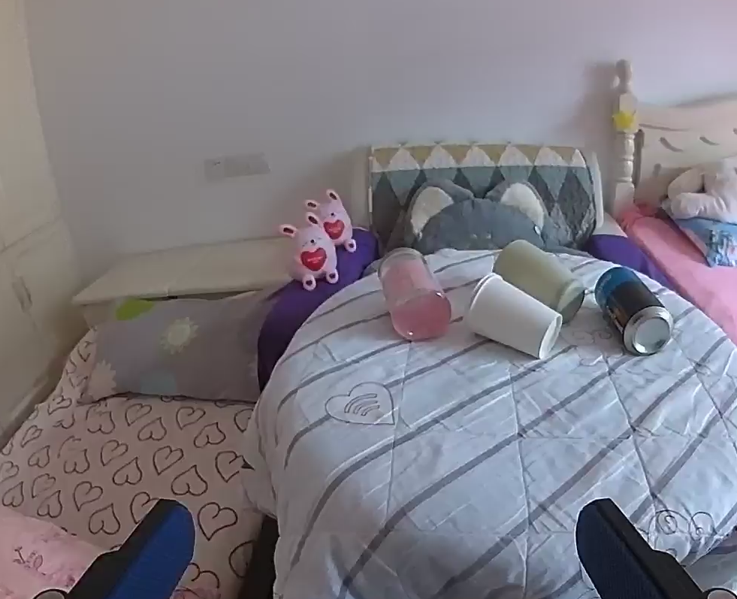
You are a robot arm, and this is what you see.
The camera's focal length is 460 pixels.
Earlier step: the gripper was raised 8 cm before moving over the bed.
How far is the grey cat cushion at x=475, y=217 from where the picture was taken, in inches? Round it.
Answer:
approx. 46 inches
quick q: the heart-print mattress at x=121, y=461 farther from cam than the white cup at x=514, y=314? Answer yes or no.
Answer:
yes
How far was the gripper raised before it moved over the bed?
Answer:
It was raised 8 cm.
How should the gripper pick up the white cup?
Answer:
Grip it gently around its sides so that it doesn't get crushed.
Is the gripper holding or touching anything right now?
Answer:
No, its two fingers are apart with nothing held between them.
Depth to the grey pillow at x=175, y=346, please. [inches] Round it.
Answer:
approx. 47 inches
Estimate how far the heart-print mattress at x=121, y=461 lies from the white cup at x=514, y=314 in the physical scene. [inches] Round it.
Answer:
approx. 39 inches
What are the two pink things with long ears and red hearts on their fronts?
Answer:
Toy rabbits
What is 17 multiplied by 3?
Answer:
51
